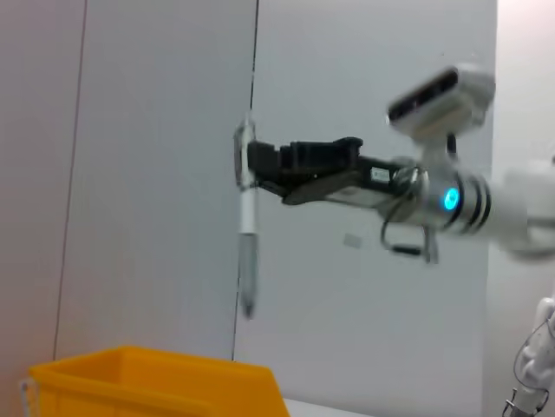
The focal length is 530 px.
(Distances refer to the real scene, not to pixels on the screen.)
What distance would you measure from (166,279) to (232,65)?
0.381m

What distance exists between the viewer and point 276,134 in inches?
36.79

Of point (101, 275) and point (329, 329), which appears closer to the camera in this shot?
point (101, 275)

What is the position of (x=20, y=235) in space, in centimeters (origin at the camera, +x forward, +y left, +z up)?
(52.3, 24.6, -2.5)

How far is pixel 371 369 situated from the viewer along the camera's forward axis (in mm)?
842

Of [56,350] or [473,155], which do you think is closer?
[56,350]

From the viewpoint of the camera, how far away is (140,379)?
594mm

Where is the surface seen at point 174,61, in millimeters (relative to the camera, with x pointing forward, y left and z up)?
(745, 136, 210)

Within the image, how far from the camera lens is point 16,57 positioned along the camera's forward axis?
50.9 centimetres

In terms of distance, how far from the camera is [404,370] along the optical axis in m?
0.825

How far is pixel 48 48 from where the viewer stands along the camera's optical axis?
21.48 inches

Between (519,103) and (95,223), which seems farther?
(519,103)

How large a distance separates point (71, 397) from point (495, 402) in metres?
2.440

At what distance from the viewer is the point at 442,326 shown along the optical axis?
81.3 cm

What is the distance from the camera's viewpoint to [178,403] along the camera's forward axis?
16.92 inches

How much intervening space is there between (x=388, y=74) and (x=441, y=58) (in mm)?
86

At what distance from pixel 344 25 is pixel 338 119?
162 millimetres

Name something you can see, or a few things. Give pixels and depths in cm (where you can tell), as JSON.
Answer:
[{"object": "trash can", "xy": [147, 381], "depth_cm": 59.1}, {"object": "pen", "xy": [246, 252]}]
